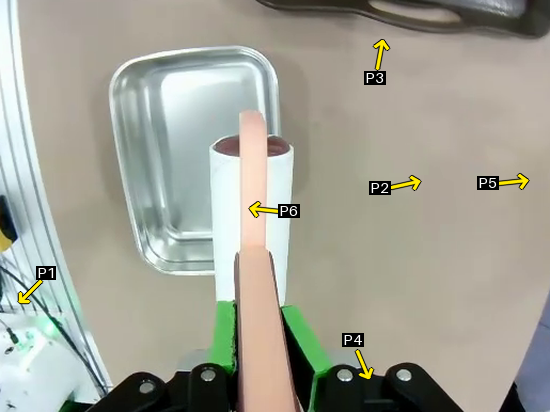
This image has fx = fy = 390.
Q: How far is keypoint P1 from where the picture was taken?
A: 583mm
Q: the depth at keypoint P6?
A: 177mm
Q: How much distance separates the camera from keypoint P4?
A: 109mm
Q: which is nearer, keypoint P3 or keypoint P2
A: keypoint P3
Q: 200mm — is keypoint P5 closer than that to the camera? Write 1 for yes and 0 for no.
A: 0
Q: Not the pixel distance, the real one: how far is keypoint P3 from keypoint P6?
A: 219mm
